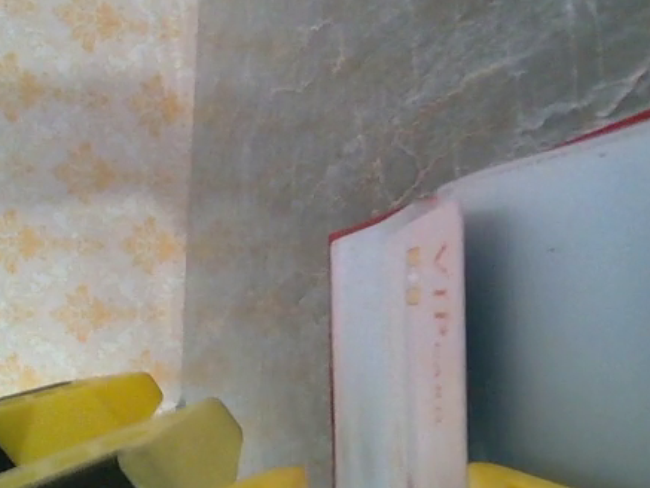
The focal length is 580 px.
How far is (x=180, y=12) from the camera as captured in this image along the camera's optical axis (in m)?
0.593

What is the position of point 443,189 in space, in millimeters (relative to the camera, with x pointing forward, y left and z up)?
(138, -29, 13)

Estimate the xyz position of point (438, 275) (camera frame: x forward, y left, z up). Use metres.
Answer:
(0.102, -0.020, -0.006)

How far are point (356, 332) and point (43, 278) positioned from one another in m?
0.535

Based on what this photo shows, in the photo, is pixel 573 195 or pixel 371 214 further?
pixel 371 214

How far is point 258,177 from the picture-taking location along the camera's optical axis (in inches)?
12.57

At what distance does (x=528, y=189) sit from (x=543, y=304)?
0.068ft

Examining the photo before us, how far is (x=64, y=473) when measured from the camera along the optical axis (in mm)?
125

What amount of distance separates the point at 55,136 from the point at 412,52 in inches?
19.98

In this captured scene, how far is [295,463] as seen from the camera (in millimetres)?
243

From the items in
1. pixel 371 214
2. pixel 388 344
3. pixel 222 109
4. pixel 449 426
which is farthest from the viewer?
pixel 222 109

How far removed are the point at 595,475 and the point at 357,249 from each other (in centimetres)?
8.1

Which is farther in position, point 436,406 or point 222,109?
point 222,109

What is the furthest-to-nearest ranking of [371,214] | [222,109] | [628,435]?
1. [222,109]
2. [371,214]
3. [628,435]

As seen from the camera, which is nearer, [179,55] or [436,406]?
[436,406]

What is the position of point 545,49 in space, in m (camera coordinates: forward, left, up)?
(0.106, -0.041, 0.036)

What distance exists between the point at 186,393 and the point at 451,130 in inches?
19.54

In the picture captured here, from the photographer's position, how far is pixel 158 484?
0.431 ft

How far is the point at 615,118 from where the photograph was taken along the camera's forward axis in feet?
0.294

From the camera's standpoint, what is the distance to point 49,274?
599 mm

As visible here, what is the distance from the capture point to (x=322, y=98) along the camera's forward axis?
0.225 m

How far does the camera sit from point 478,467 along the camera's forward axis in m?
0.083

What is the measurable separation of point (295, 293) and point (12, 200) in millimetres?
435
